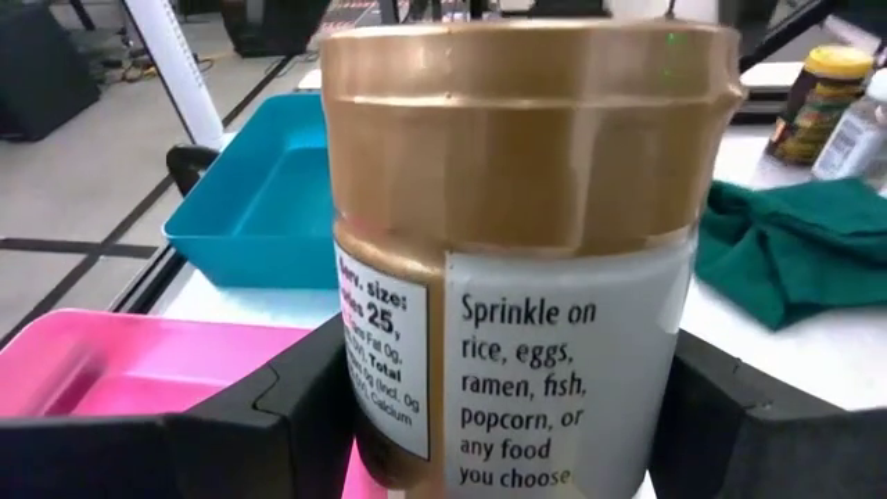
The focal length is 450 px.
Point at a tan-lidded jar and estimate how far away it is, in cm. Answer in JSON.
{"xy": [524, 132], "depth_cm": 4.9}
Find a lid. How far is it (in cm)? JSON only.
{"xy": [836, 61], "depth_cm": 40.9}
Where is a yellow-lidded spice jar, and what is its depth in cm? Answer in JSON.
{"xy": [826, 88], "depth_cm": 41.5}
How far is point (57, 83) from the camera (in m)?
2.76
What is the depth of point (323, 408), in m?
0.07
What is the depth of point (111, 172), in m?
2.32
